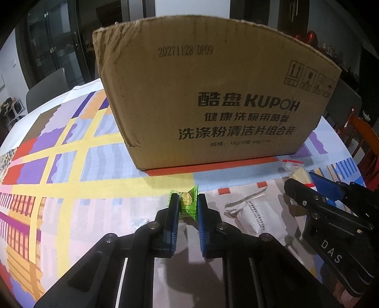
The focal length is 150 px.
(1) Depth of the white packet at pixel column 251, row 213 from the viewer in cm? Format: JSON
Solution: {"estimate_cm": 11.1}
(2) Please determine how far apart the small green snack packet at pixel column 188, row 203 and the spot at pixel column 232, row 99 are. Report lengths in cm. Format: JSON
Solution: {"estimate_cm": 8.8}
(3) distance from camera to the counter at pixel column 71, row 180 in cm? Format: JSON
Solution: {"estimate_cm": 16.1}
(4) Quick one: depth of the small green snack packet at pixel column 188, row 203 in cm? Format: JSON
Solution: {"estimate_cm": 11.2}
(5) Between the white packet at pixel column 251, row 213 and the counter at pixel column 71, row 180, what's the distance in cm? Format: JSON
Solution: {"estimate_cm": 22.9}
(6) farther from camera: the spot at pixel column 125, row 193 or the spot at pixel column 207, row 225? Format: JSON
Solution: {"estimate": "spot at pixel column 125, row 193"}
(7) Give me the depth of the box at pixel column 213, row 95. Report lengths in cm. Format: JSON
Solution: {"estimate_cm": 9.7}
